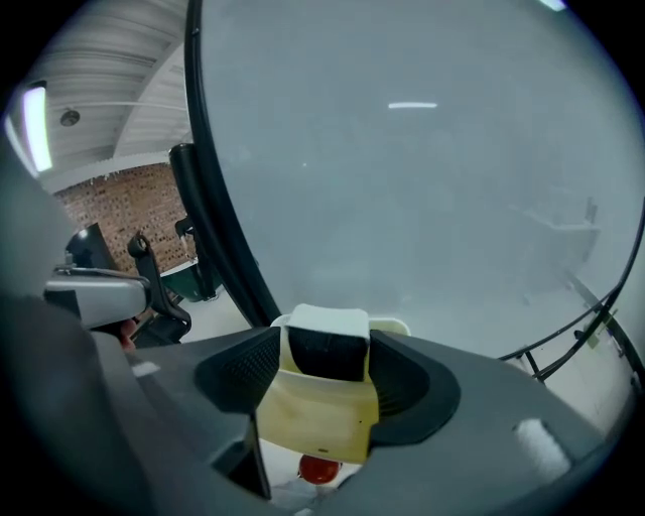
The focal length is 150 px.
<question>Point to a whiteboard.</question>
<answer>423,181</answer>
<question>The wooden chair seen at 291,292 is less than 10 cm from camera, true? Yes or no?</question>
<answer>No wooden chair in this image</answer>
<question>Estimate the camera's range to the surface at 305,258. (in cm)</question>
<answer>~9.6 cm</answer>
